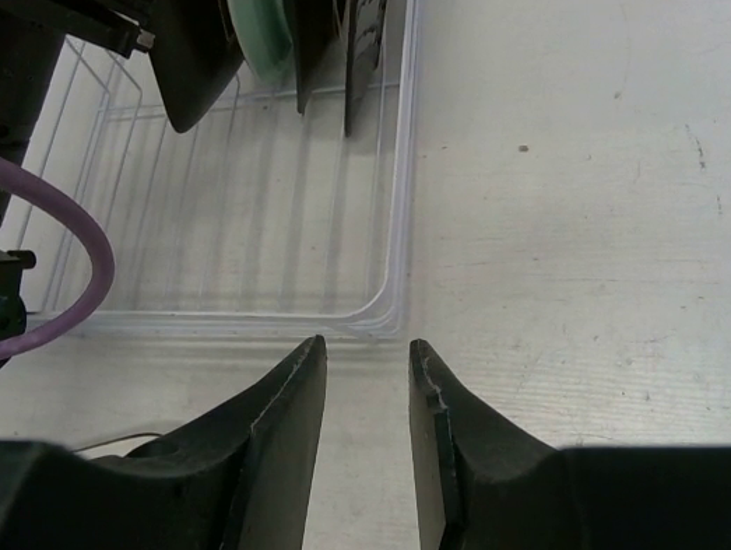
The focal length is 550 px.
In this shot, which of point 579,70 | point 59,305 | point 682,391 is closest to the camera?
point 682,391

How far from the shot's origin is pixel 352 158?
411 millimetres

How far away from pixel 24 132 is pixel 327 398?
22.1 cm

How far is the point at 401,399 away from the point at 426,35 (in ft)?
0.92

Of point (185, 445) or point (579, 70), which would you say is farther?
point (579, 70)

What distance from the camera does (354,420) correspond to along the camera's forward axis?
1.142 feet

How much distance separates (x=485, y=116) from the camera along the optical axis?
15.49 inches

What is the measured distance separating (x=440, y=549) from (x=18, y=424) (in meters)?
0.44

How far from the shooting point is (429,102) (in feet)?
1.34

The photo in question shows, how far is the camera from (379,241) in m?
0.38

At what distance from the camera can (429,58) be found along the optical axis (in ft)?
1.39

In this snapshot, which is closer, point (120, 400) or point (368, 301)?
point (368, 301)

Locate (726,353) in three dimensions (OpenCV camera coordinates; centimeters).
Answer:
(20.8, 4.5, 30.3)

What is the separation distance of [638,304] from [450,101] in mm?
196

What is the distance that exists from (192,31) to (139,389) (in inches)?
9.57

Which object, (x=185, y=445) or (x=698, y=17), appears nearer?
(x=185, y=445)

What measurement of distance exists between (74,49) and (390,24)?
0.30 m

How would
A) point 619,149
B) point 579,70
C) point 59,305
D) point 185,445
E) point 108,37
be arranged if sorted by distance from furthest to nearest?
point 59,305, point 579,70, point 619,149, point 108,37, point 185,445

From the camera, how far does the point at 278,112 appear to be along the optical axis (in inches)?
17.43

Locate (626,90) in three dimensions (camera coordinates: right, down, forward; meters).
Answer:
(0.180, -0.127, 0.371)

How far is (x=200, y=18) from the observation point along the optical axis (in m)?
0.33

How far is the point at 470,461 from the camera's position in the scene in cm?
6.9

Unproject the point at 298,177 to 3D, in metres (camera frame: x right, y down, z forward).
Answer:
(-0.050, -0.074, 0.419)
